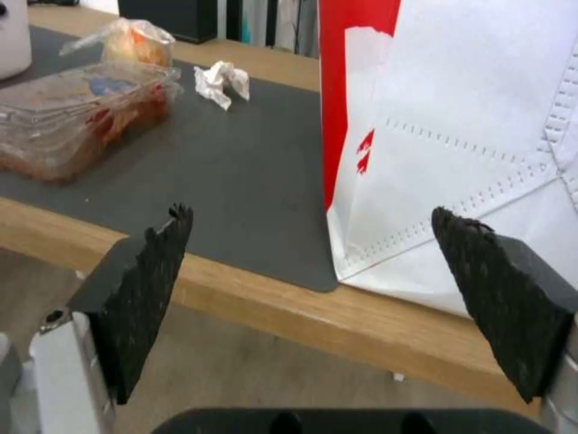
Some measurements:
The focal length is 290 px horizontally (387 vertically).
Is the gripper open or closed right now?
It's open.
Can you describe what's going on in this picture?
A robot gripper with two dark, rough-textured fingers faces a wooden-edged table with a dark mat, a clear plastic container, a crumpled white tissue, a clear plastic wrapping and a large red and white paper or plastic item.
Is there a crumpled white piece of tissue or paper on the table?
Yes, there is.
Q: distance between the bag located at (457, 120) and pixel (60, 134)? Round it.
12 inches
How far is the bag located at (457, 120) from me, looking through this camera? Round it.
7 inches
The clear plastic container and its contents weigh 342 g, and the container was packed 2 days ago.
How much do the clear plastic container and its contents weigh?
342 g
